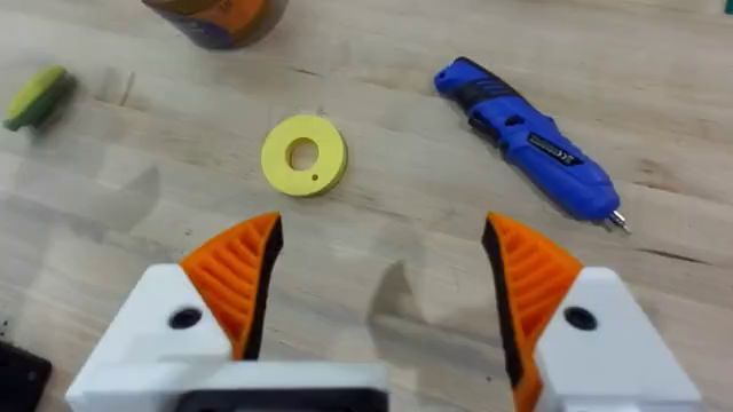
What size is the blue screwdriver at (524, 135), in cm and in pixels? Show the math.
Physical span ≈ 20.3 cm
Endpoints: (453, 63), (608, 219)
Span in the image = √((608 − 453)² + (219 − 63)²) = 220 px
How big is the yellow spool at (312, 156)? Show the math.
Physical span ≈ 9.2 cm
Endpoints: (261, 156), (346, 156)
Span in the image = 346 − 261 = 85 px
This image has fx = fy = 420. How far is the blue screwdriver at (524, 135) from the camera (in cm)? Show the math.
Depth = focal length × physical span / span in the image = 420 × 20.3 / 220 = 38.8 cm
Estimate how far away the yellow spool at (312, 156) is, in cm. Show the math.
Depth = focal length × physical span / span in the image = 420 × 9.2 / 85 = 45.5 cm
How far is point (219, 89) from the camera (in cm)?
48.9
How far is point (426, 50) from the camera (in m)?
0.460
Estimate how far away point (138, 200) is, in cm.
47.3
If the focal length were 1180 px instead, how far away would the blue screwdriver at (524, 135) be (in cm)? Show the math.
Depth = focal length × physical span / span in the image = 1180 × 20.3 / 220 = 108.9 cm
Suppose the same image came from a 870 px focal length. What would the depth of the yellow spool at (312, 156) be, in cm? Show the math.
Depth = focal length × physical span / span in the image = 870 × 9.2 / 85 = 94.2 cm
